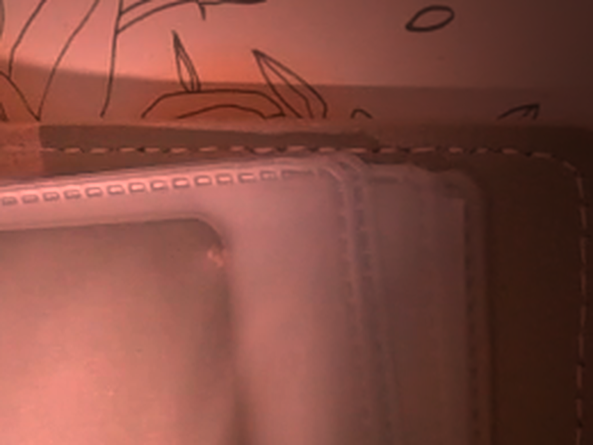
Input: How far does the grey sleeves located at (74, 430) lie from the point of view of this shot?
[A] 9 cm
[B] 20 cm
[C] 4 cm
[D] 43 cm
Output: [A] 9 cm
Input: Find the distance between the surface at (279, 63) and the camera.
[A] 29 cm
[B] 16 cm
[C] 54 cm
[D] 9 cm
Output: [D] 9 cm
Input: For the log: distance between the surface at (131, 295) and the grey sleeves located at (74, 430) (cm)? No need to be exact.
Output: 2 cm.
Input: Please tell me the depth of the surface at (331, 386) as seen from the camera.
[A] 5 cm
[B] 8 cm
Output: [B] 8 cm
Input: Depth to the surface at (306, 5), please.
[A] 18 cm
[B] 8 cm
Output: [B] 8 cm
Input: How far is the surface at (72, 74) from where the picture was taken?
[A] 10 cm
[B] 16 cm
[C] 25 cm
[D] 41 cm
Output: [A] 10 cm
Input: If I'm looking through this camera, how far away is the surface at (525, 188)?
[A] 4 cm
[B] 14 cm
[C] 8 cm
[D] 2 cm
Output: [C] 8 cm
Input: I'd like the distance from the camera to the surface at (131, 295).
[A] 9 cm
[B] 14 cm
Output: [A] 9 cm
